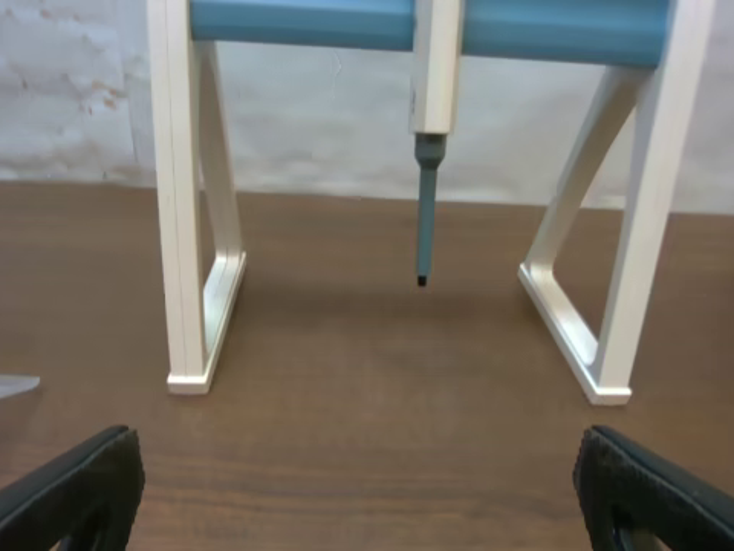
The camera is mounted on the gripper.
1. From the camera, how far is the surface at x=251, y=271?
0.462 metres, roughly.
2. Looking at this photo, is the surface at x=113, y=423 or the surface at x=500, y=170 farther from where the picture was taken?
That's the surface at x=500, y=170.
3. how far is it the surface at x=500, y=170 to the surface at x=311, y=158
The distance is about 0.233 metres.
4. Which is the more faraway one, the surface at x=643, y=45 or the surface at x=311, y=158?
The surface at x=311, y=158, by depth.
5. Which is farther from the spot the photo was taken from, the surface at x=568, y=242 or the surface at x=77, y=389?
Looks like the surface at x=568, y=242.
